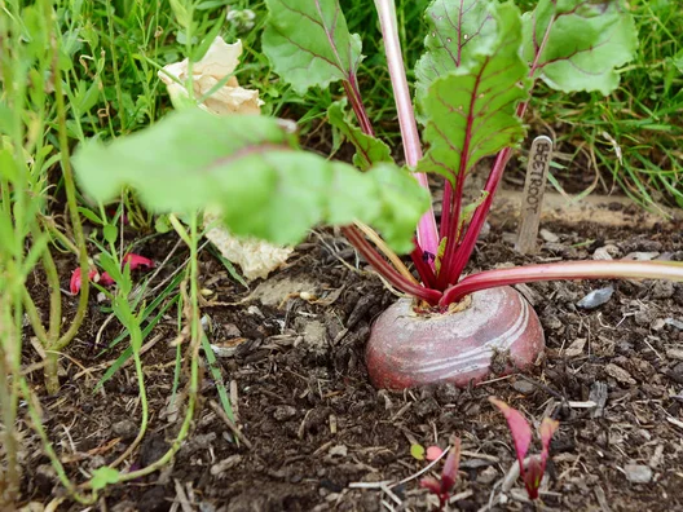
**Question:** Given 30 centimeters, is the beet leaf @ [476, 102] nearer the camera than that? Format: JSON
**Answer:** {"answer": false}

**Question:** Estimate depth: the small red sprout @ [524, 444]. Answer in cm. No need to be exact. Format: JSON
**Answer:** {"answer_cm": 56}

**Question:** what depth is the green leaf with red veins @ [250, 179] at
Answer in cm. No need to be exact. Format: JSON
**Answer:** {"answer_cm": 45}

